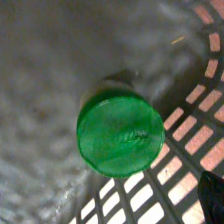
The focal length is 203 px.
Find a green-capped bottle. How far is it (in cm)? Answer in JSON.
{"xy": [119, 132], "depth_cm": 14.5}
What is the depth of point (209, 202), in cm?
8.6
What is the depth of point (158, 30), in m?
0.204
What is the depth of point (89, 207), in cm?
23.7
